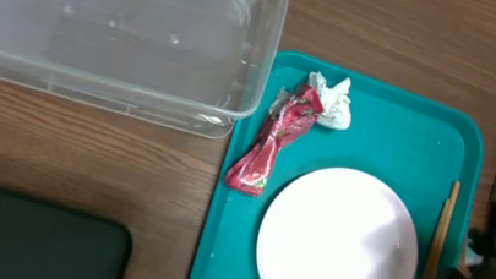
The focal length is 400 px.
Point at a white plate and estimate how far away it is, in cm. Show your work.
Location: (337, 241)
Opposite edges: (257, 251), (417, 251)
Size in pixels = 417 - 257 = 160 px
Real size: about 19.6 cm
Distance = focal length * real size / size in pixels = 400 * 19.6 / 160 = 49.0 cm
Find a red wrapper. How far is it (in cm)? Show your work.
Location: (288, 124)
Opposite edges: (238, 190), (314, 90)
Size in pixels = sqrt((314 - 238)^2 + (190 - 90)^2) = 126 px
Real size: about 13.2 cm
Distance = focal length * real size / size in pixels = 400 * 13.2 / 126 = 41.9 cm
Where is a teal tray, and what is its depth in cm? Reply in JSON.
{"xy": [410, 141], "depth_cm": 48.9}
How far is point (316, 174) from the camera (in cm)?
45.3
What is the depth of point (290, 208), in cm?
45.6
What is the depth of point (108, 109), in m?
0.435
